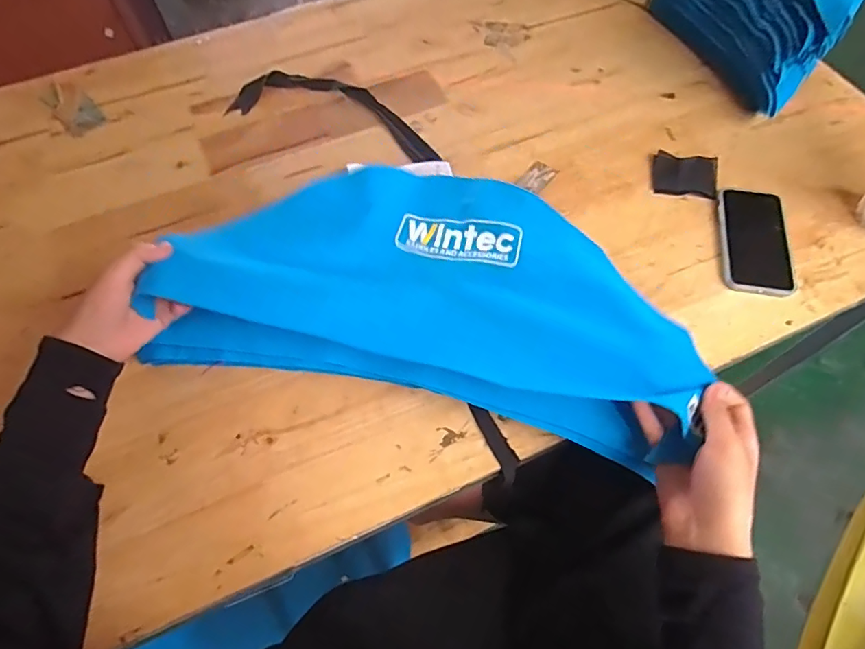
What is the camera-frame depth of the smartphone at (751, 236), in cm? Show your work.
Edge pixels: (752, 191), (760, 294)
Physical span parallel to the image plane ≈ 12.0 cm
Span in pixels = √((760 − 752)² + (294 − 191)²) = 103 px
Focal length ≈ 490 px
Distance = focal length × physical span ÷ span in pixels = 490 × 12.0 ÷ 103 = 57.1 cm
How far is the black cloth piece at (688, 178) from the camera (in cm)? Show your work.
Edge pixels: (650, 171), (717, 178)
Physical span parallel to the image plane ≈ 8.5 cm
Span in pixels = √((717 − 650)² + (178 − 171)²) = 67 px
Distance = focal length × physical span ÷ span in pixels = 490 × 8.5 ÷ 67 = 62.2 cm
